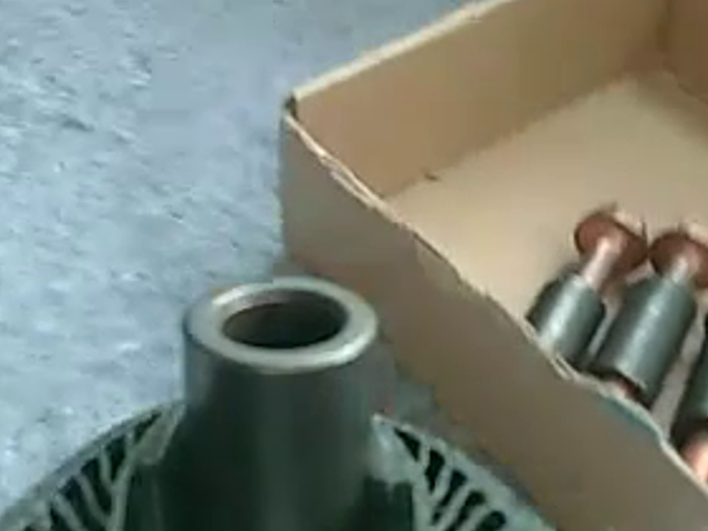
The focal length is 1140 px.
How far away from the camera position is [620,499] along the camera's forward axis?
0.236m

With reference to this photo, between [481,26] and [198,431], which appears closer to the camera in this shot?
[198,431]

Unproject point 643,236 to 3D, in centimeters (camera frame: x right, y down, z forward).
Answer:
(7.6, -0.8, 30.1)

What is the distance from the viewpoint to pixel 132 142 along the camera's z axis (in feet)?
1.115

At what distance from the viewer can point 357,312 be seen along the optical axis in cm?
11.1

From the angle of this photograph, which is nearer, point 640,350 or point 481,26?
point 640,350

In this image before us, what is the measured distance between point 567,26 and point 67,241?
15.7cm

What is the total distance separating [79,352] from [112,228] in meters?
0.044

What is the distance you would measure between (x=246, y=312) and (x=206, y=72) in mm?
264

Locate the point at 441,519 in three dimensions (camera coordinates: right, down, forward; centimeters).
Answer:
(0.8, 2.3, 10.6)

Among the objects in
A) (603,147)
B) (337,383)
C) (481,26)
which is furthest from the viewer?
(603,147)

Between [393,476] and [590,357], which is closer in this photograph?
[393,476]

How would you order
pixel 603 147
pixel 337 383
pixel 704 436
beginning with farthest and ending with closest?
pixel 603 147, pixel 704 436, pixel 337 383

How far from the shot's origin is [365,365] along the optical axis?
0.350ft

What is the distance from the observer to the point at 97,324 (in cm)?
29.0

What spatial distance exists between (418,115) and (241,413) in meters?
0.216

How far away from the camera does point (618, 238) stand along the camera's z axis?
0.300 meters

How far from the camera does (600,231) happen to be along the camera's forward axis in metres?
0.302

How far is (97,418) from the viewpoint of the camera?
0.890ft

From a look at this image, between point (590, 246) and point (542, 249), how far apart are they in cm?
1.7

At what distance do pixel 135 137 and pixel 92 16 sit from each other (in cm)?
6.6

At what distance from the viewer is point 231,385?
0.104 m

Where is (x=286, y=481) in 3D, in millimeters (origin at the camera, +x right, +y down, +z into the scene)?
(-6, 20, 107)
